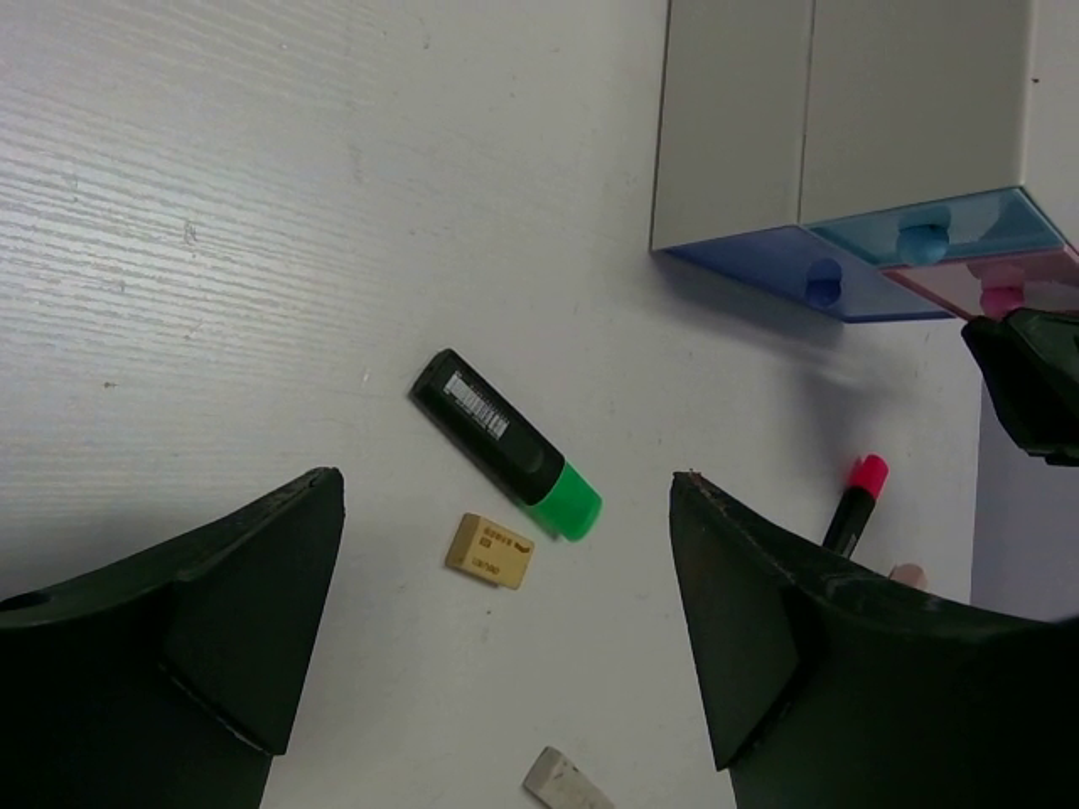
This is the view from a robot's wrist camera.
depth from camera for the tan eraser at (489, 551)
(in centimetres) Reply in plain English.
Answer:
The camera is separated from the tan eraser at (489, 551) by 26.9 cm.
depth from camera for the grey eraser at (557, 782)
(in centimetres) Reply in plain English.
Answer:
The camera is separated from the grey eraser at (557, 782) by 29.9 cm.
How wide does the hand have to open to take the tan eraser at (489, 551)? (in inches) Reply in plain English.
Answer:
The tan eraser at (489, 551) has a width of 0.8 in.
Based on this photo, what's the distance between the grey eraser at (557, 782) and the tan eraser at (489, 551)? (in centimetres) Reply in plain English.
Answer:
Going straight from the grey eraser at (557, 782) to the tan eraser at (489, 551) covers 12.0 cm.
